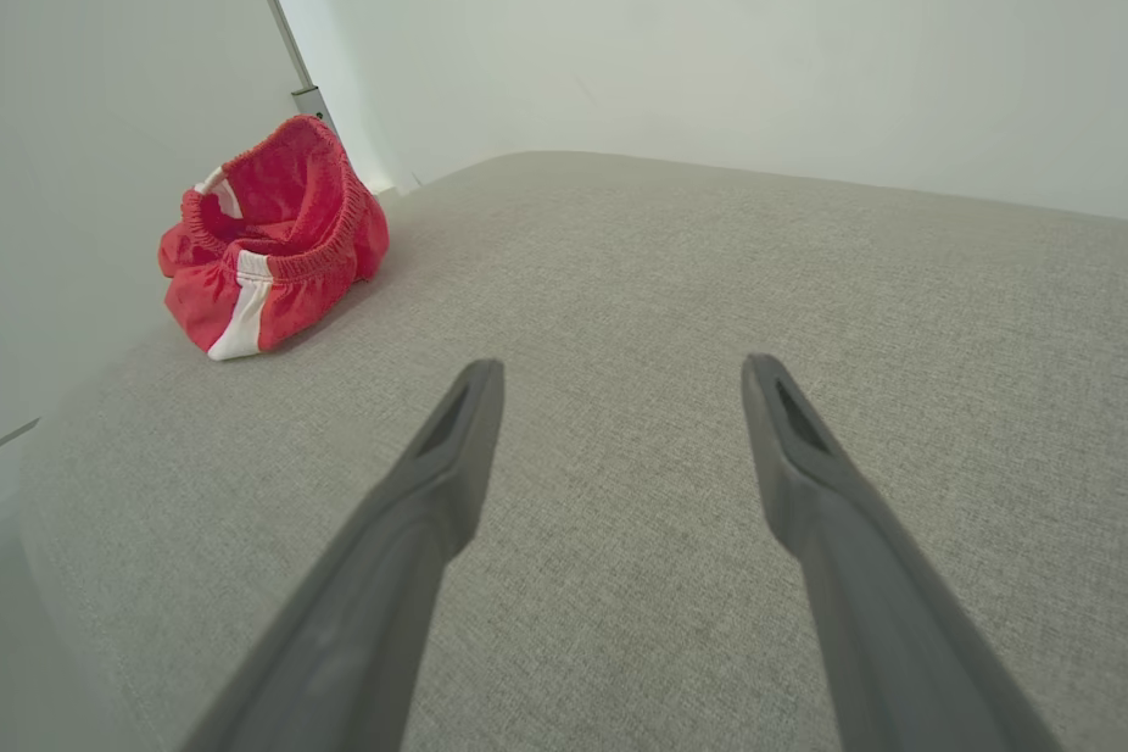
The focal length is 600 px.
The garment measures 13.6 centimetres across.
